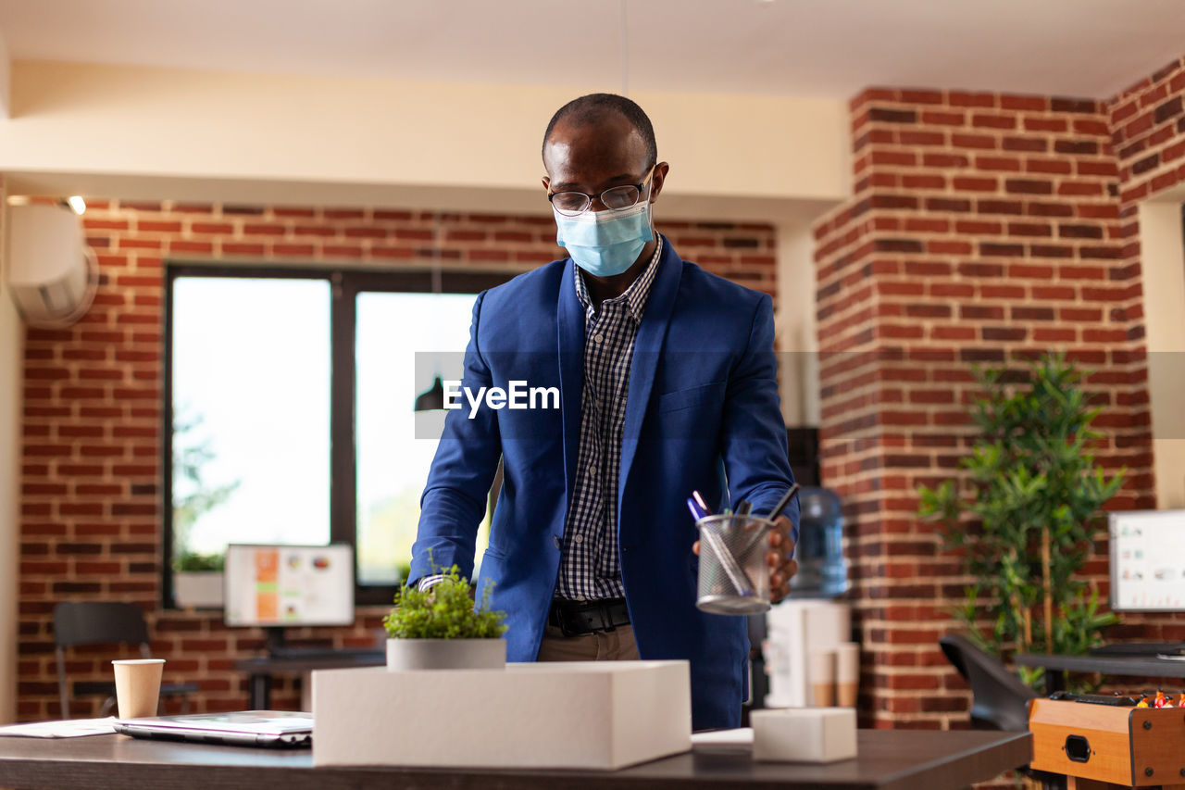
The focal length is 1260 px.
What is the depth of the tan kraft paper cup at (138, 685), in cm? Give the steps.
Edge pixels: (137, 659), (137, 717)
Actual size ≈ 7.5 cm
Size in pixels = 717 − 659 = 58 px
Distance = focal length × actual size / size in pixels = 1260 × 7.5 / 58 = 162.9 cm
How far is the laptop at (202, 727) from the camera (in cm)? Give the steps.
Edge pixels: (115, 728), (312, 728)
Actual size ≈ 22.0 cm
Size in pixels = 312 − 115 = 197 px
Distance = focal length × actual size / size in pixels = 1260 × 22.0 / 197 = 140.7 cm
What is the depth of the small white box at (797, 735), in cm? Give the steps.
Edge pixels: (752, 736), (857, 734)
Actual size ≈ 9.2 cm
Size in pixels = √((857 − 752)² + (736 − 734)²) = 105 px
Distance = focal length × actual size / size in pixels = 1260 × 9.2 / 105 = 110.4 cm
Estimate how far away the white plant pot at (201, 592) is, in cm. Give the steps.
Edge pixels: (172, 589), (223, 589)
Actual size ≈ 22.9 cm
Size in pixels = 223 − 172 = 51 px
Distance = focal length × actual size / size in pixels = 1260 × 22.9 / 51 = 565.8 cm
